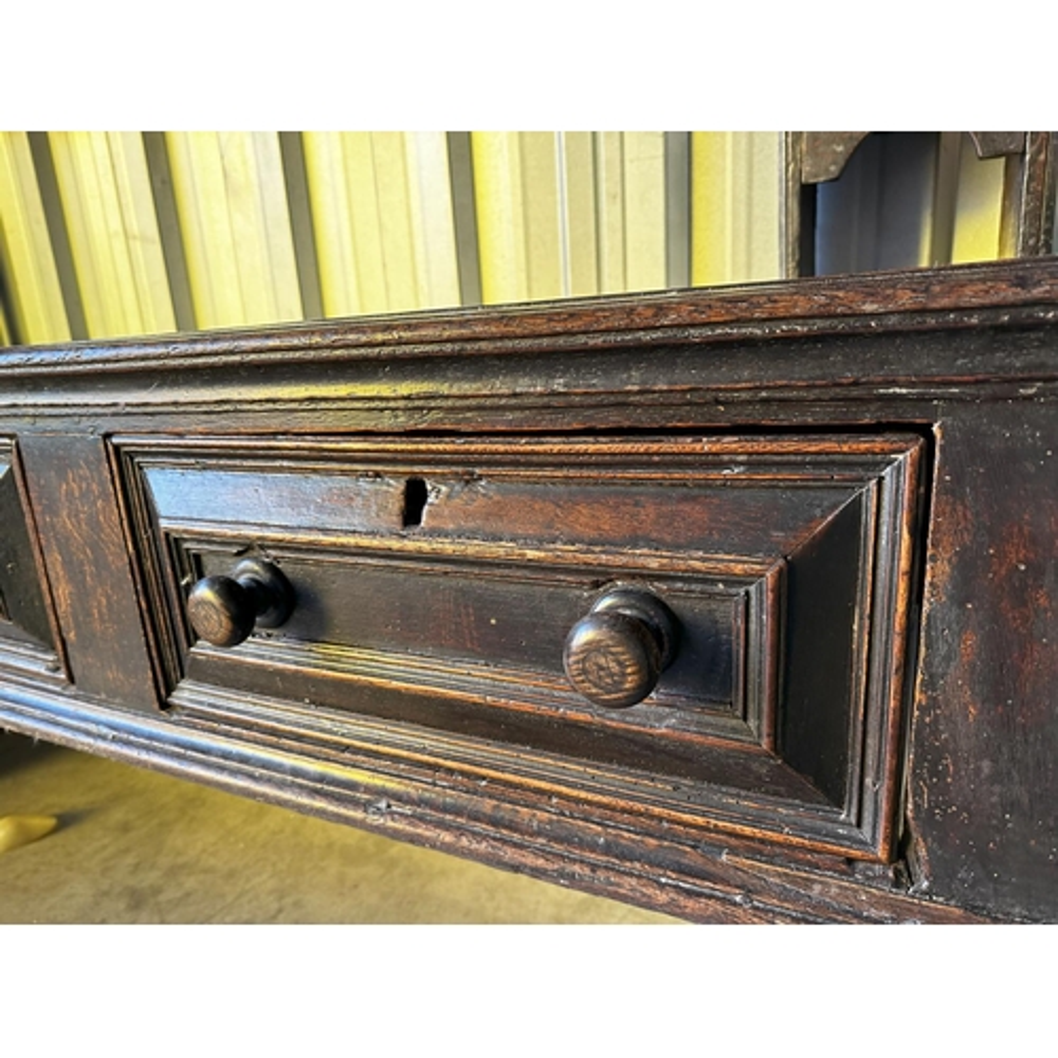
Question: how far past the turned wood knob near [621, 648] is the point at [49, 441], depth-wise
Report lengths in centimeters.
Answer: 18.4 cm

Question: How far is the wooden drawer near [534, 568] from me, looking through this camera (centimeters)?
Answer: 43.1 cm

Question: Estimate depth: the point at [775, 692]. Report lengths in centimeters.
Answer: 39.6 cm

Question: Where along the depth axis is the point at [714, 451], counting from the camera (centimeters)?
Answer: 38.1 cm

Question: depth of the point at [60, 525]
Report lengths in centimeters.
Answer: 57.7 cm

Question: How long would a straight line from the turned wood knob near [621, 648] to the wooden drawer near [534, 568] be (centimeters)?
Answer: 7.5 cm

